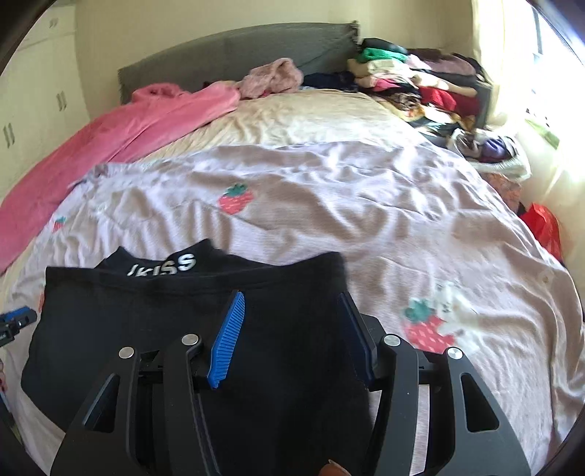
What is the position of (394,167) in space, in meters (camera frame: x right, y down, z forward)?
(0.190, -0.133, 0.365)

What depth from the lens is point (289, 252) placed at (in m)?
0.247

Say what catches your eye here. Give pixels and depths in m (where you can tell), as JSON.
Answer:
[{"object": "red bag", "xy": [545, 227]}, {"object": "grey headboard", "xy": [234, 55], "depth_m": 1.305}]

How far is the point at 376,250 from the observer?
23.1 cm

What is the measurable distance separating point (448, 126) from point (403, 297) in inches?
59.53

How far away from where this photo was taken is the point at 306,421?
4.52 inches

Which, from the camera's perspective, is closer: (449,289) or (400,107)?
(449,289)

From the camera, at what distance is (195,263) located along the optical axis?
0.231m

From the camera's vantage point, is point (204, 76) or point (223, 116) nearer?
point (223, 116)

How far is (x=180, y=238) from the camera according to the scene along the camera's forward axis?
11.01 inches

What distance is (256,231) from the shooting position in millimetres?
272

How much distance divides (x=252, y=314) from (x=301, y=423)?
9.6 centimetres

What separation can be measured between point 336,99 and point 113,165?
42.06 inches

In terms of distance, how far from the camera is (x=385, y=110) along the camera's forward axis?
31.58 inches

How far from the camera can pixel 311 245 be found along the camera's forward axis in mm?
251

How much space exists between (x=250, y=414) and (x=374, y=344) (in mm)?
112

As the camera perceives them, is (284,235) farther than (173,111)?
No

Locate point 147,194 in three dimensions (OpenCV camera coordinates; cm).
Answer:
(-25.4, -8.1, 33.4)
